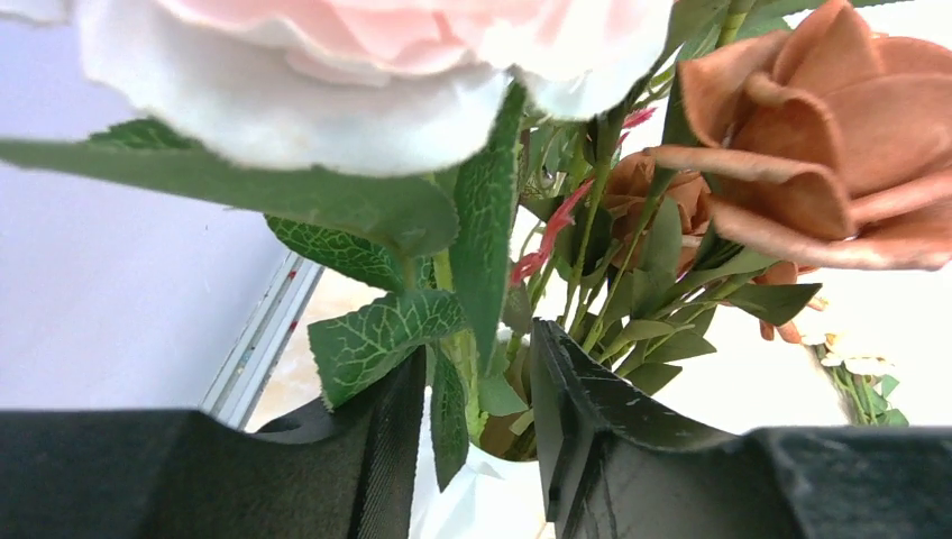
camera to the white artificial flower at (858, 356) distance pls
Around 23.1 inches
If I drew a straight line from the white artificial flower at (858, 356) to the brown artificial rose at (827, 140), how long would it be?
Around 26.3 inches
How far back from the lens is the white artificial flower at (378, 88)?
Around 2.1 inches
